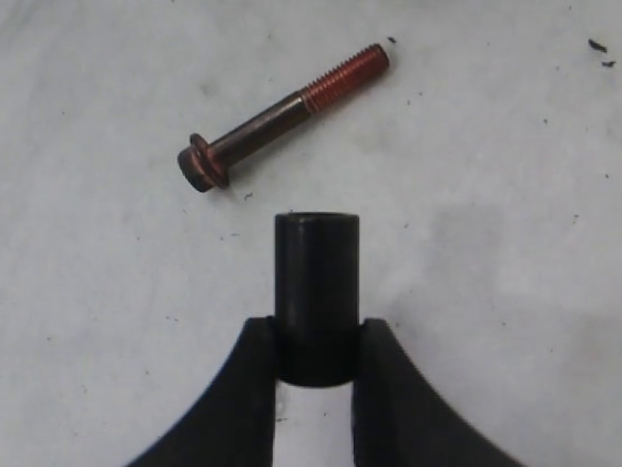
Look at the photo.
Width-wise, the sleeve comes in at 1.8 centimetres.
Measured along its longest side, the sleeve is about 3.5 centimetres.
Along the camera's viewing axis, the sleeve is 11.3 centimetres out.
